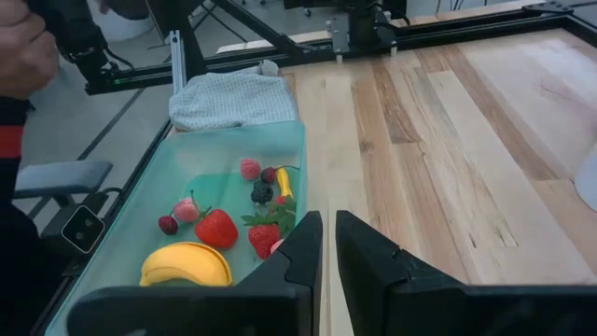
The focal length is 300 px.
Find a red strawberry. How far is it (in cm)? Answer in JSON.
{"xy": [216, 232], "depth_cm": 31.8}
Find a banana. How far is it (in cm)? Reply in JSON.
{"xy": [187, 260], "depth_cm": 29.2}
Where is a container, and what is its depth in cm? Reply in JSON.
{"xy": [196, 161], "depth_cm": 41.8}
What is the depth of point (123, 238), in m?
0.311
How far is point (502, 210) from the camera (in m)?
0.310
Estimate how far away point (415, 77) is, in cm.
52.8
